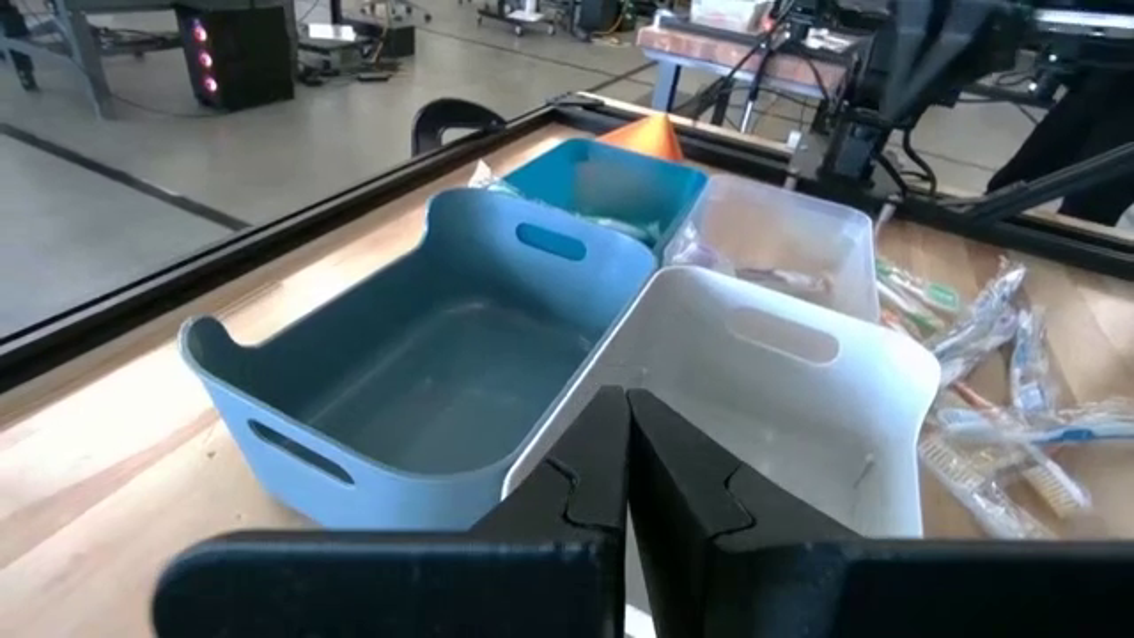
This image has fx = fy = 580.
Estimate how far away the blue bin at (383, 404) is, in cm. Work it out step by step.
Physical size: about 21.9 cm
Edges: (251, 462), (654, 259)
Size in pixels = sqrt((654 - 251)^2 + (462 - 259)^2) = 451 px
Distance from the camera = focal length * physical size / size in pixels = 580 * 21.9 / 451 = 28.2 cm
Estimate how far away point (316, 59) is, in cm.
367.9
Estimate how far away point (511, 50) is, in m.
5.17
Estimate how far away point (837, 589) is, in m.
0.04
